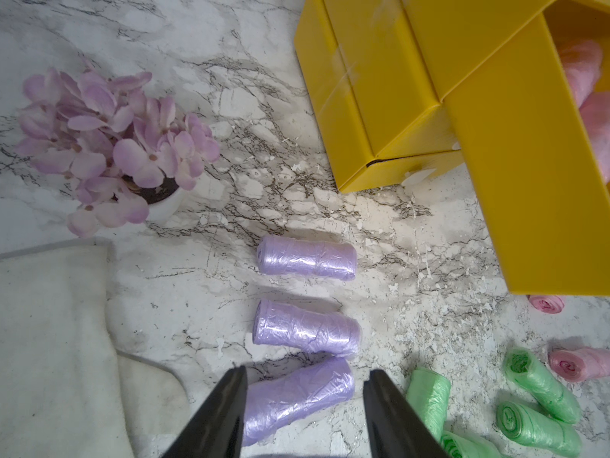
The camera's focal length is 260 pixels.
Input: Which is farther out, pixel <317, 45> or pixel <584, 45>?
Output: pixel <317, 45>
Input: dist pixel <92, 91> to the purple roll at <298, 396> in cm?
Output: 24.1
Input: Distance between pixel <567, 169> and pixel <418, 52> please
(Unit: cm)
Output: 11.9
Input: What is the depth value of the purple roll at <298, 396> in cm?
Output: 21.4
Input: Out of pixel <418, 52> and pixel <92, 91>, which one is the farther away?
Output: pixel <418, 52>
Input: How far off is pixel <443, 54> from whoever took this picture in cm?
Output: 17.2
